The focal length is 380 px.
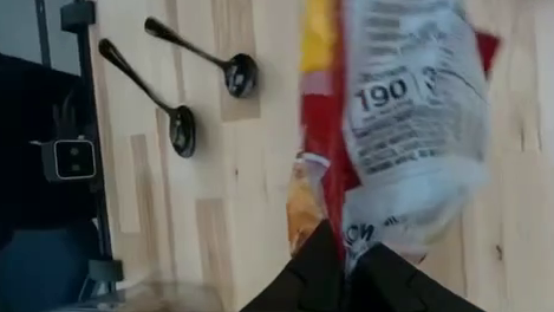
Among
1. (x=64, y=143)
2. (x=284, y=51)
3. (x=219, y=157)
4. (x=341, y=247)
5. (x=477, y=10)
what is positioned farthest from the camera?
(x=64, y=143)

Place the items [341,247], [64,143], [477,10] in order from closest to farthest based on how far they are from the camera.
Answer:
[341,247] < [477,10] < [64,143]

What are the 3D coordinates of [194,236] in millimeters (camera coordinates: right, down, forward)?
(-86, 85, 405)

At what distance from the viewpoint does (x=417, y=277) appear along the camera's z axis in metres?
0.07

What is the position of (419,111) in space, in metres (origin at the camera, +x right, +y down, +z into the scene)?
(0.036, -0.011, 0.094)

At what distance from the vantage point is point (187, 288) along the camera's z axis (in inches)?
16.22

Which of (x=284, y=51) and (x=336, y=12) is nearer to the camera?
(x=336, y=12)

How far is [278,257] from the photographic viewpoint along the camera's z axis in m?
0.35

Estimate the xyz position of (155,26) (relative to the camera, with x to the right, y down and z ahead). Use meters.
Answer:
(-0.126, -0.135, 0.417)

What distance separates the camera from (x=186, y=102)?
0.40 m

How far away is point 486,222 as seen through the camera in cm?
26.2

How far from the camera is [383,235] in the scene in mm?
90

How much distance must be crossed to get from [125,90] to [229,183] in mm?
174

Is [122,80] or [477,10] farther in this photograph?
[122,80]

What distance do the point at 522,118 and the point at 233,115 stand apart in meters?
0.24

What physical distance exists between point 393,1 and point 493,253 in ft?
0.77

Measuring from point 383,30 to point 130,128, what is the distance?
0.40m

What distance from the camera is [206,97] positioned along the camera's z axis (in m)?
0.39

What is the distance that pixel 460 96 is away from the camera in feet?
0.32

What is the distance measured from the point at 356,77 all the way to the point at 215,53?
1.021ft

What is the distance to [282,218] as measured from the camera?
0.35m

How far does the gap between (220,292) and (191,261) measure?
0.150ft
